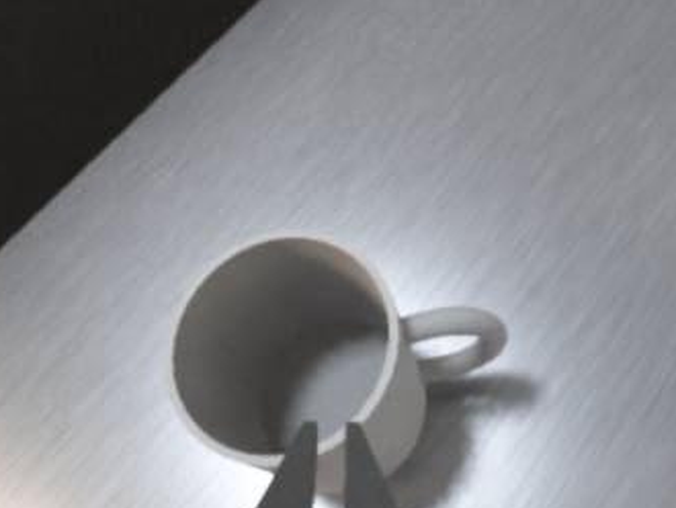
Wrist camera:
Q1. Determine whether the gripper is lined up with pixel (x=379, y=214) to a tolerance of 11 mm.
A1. nope

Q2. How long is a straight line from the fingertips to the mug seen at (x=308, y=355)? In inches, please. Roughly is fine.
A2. about 5 in

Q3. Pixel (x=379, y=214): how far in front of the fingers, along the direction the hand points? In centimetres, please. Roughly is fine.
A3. about 17 cm

